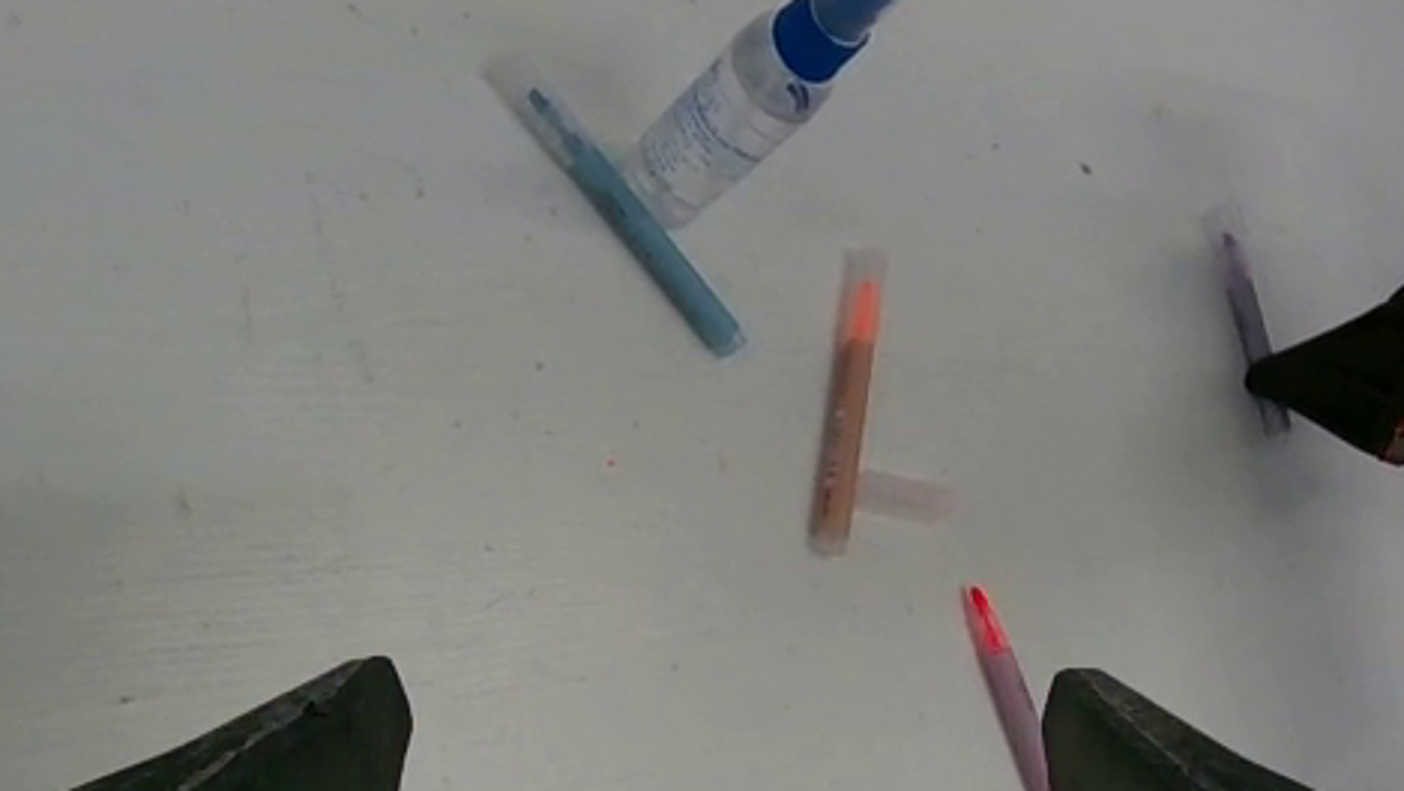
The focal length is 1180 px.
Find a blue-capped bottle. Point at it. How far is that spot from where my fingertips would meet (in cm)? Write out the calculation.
Where the fingertips would meet: at (719, 692), depth ≈ 14.9 cm
Blue-capped bottle: at (767, 82), depth ≈ 33.1 cm
Ahead = object depth − fingertip depth = 33.1 − 14.9 = 18.2 cm
Right of the fingertips ≈ 0.7 cm
Down from the fingertips ≈ -15.1 cm
Total distance = √(ahead² + right² + down²) = √(18.2² + 0.7² + (-15.1)²) = 23.7 cm
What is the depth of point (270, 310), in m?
0.328
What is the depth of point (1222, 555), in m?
0.529
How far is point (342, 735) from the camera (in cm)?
13.2
